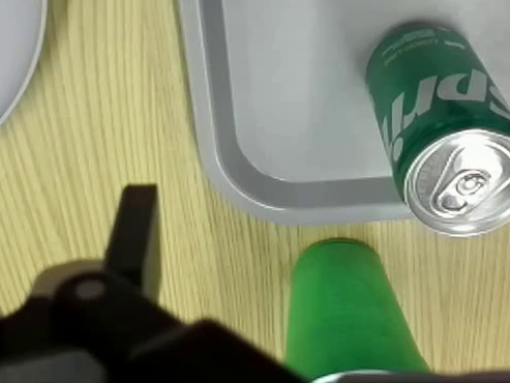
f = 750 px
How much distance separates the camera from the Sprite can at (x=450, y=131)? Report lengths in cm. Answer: approx. 29.8 centimetres
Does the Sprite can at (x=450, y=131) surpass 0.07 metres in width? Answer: no
